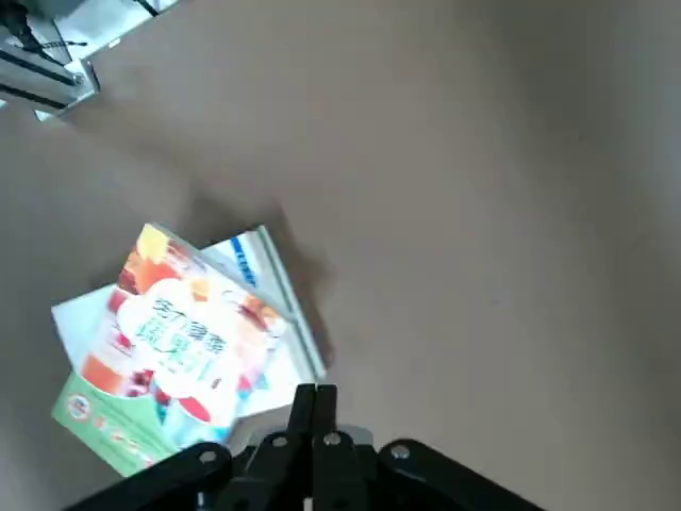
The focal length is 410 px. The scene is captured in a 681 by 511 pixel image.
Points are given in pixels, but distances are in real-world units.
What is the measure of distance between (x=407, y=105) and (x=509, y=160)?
11.0 centimetres

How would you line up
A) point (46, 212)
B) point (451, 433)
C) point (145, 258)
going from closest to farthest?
point (145, 258) → point (451, 433) → point (46, 212)

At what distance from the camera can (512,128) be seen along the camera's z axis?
38.6 cm

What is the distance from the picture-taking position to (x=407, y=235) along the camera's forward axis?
41.2 centimetres

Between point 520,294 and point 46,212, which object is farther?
point 46,212

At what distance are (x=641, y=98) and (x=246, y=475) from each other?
442 mm

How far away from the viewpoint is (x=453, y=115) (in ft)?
1.29

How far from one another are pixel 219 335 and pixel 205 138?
0.680ft

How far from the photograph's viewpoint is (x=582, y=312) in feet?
1.29

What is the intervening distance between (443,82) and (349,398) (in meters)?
0.33

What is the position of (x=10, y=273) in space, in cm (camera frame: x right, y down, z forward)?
(-39.7, 1.9, 49.0)

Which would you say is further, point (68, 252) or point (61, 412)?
point (68, 252)

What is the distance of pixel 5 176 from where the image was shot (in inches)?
18.83

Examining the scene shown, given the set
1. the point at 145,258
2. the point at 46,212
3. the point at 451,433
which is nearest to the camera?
the point at 145,258

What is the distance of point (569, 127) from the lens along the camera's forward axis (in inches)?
14.86

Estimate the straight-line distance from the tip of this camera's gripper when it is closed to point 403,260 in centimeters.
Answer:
27.3

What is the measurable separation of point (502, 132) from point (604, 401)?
279 mm

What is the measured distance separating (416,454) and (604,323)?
0.37 metres

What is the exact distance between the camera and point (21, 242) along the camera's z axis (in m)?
0.48

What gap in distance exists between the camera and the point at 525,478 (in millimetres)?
417

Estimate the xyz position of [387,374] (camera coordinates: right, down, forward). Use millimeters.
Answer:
(48, 122, 429)

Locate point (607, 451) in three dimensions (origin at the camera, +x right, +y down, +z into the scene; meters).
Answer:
(0.260, 0.191, 0.401)

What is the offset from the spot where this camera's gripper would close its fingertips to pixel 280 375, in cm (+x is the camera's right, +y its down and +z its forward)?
(-5.0, 5.7, 23.4)

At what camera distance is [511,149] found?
1.271ft

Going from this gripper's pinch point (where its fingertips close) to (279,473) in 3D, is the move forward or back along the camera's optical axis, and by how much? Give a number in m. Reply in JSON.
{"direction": "back", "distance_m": 0.062}

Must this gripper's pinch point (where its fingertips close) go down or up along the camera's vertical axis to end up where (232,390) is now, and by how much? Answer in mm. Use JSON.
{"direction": "down", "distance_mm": 72}
